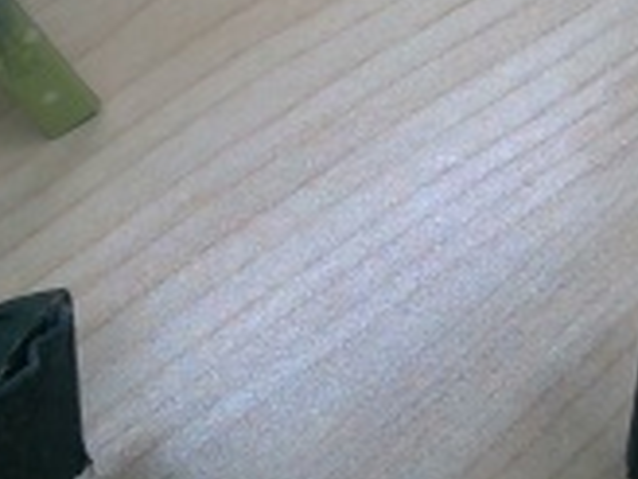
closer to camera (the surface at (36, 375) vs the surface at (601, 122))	The surface at (36, 375)
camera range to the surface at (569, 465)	4.1 inches
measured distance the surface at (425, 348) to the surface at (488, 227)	0.9 inches
